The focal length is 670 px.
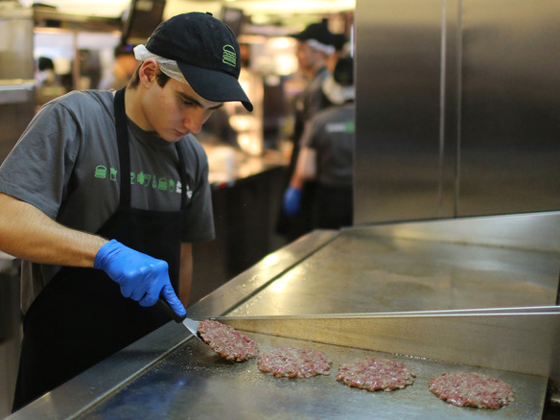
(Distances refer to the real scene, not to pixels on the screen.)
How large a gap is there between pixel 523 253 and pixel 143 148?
4.40 feet

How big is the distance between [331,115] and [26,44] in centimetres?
180

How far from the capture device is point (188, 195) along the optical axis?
1.83m

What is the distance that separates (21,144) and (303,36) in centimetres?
345

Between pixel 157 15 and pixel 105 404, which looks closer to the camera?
pixel 105 404

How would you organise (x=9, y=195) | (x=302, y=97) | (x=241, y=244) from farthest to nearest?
(x=302, y=97) > (x=241, y=244) > (x=9, y=195)

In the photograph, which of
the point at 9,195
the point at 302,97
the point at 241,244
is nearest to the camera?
the point at 9,195

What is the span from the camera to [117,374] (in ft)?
4.15

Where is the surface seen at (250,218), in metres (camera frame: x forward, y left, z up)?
(4.99, 0.22, -0.06)

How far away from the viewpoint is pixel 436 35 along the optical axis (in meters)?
2.50

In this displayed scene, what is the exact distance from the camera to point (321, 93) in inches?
164

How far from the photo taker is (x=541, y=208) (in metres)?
2.39

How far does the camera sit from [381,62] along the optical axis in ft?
8.48

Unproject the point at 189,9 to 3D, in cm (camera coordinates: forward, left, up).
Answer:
(685, 93, 207)

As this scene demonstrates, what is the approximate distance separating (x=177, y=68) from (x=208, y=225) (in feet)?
1.91

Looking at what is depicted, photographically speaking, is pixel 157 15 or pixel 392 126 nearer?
pixel 392 126

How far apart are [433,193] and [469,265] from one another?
52cm

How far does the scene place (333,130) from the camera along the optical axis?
3.95 metres

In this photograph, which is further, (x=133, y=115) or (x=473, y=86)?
(x=473, y=86)

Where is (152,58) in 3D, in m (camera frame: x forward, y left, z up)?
(1.53, 0.29, 0.35)

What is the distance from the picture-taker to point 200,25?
1510mm

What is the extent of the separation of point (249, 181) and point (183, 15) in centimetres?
351

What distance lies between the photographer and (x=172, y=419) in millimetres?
1121
